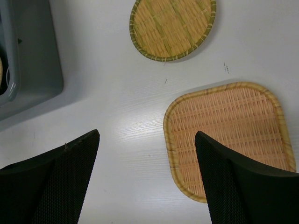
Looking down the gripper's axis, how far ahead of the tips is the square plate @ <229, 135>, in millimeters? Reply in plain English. In the gripper's forward direction, the gap from the tips to the square plate @ <229, 135> measures 93 millimeters.
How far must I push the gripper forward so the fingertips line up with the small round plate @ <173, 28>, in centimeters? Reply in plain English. Ignoring sideways offset, the small round plate @ <173, 28> is ahead of the fingertips along the gripper's axis by 28.2 centimeters.
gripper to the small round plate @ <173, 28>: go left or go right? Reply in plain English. Relative to my fingers, the small round plate @ <173, 28> is on my right.
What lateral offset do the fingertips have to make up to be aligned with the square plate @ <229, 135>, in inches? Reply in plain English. The lateral shift required before the jaws line up with the square plate @ <229, 135> is 5.4 inches to the right.
